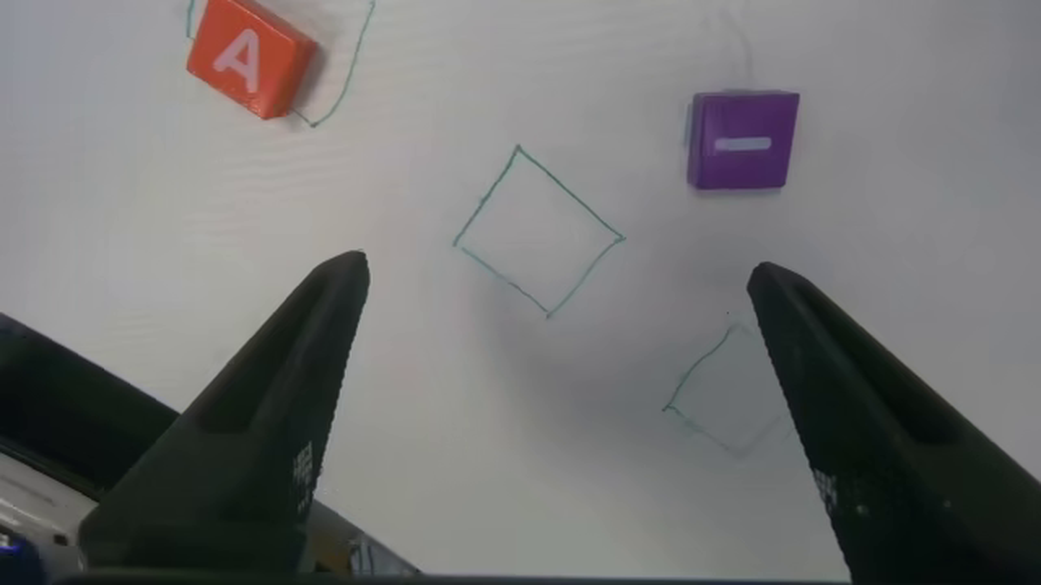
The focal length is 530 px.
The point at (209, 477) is 5.7in above the table.
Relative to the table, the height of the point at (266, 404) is 5.2in.
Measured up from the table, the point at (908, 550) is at 5.5in.
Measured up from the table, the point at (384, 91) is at 0.0in.
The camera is 7.7in above the table.
